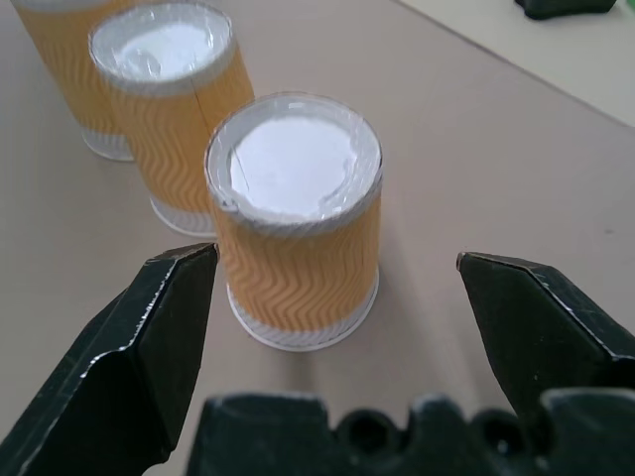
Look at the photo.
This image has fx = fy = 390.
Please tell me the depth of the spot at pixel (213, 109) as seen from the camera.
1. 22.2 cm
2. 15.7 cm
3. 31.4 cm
2
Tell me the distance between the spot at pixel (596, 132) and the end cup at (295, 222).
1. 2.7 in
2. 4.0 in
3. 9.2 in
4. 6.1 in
3
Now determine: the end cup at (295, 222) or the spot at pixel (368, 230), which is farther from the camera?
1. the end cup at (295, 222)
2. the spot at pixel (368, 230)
2
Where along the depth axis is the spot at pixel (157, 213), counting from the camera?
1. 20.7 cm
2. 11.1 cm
1
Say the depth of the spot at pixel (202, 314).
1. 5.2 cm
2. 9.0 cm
2
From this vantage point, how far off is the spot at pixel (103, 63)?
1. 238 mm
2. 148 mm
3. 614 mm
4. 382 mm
2
